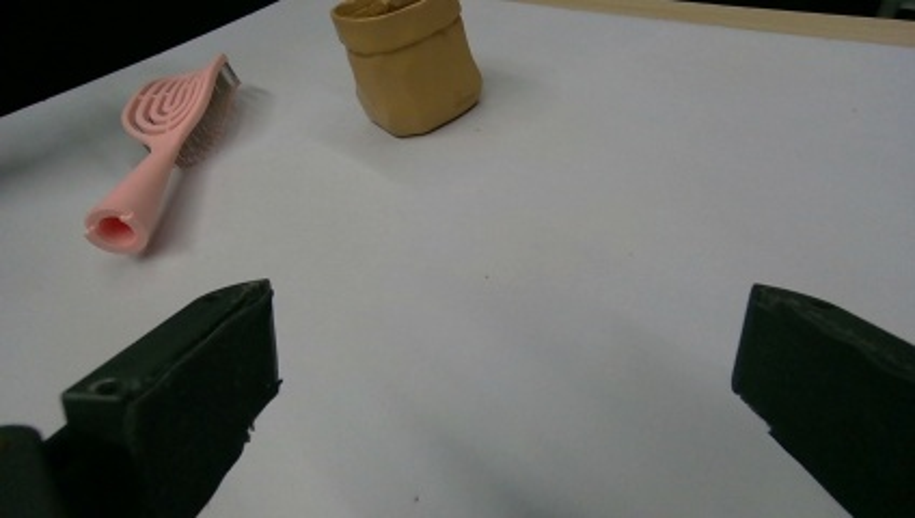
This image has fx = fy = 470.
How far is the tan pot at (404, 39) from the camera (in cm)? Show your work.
Physical size ≈ 7.4 cm
Edge pixels: (353, 76), (467, 43)
Apparent size = √((467 - 353)² + (76 - 43)²) = 119 px
Distance from the camera = focal length · physical size / apparent size = 470 · 7.4 / 119 = 29.2 cm
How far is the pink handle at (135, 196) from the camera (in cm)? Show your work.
Physical size ≈ 3.1 cm
Edge pixels: (120, 181), (157, 217)
Apparent size = √((157 - 120)² + (217 - 181)²) = 52 px
Distance from the camera = focal length · physical size / apparent size = 470 · 3.1 / 52 = 28.0 cm
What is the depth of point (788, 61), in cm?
29.2
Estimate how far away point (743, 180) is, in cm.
22.5
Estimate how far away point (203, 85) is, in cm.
34.3
